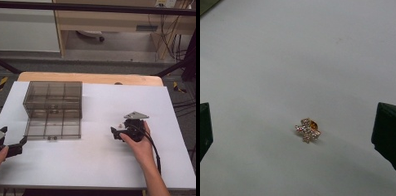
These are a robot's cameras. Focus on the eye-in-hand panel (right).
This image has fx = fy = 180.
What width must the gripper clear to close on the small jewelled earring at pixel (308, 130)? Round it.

2 cm

